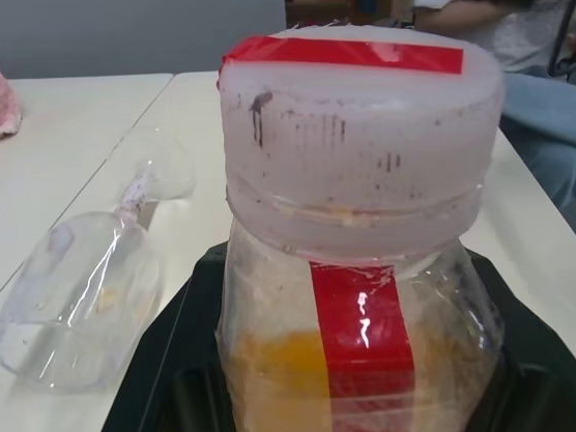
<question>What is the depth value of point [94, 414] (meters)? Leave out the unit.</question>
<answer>0.203</answer>
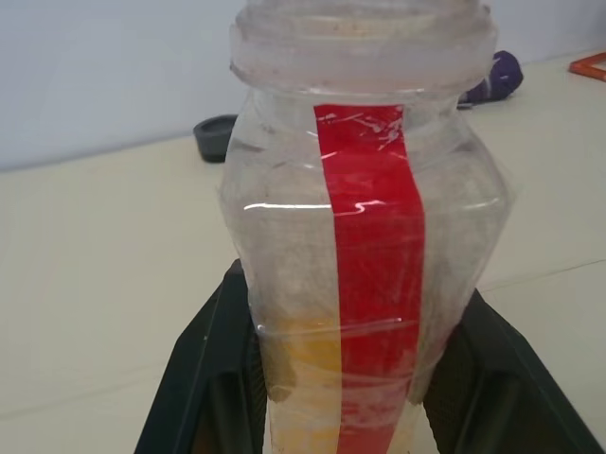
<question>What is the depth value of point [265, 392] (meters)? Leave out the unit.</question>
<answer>0.071</answer>
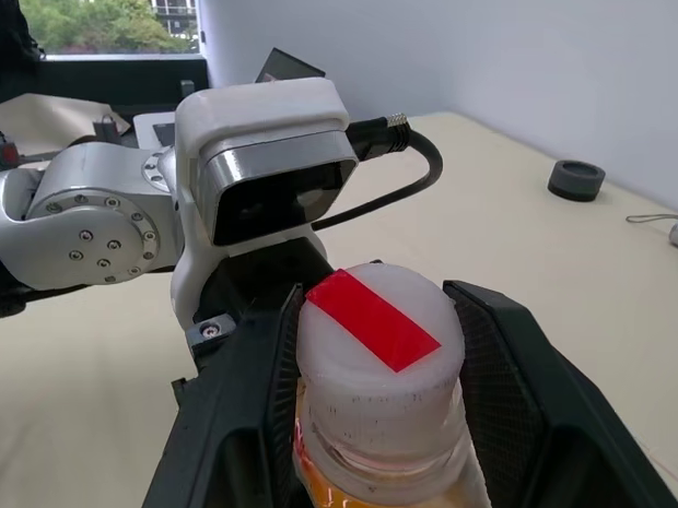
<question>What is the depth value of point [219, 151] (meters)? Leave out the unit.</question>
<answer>0.107</answer>
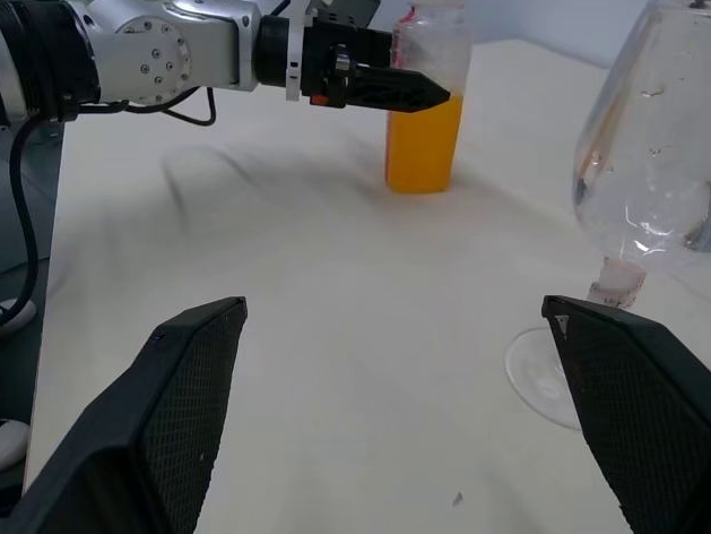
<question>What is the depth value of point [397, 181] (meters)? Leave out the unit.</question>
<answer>0.376</answer>
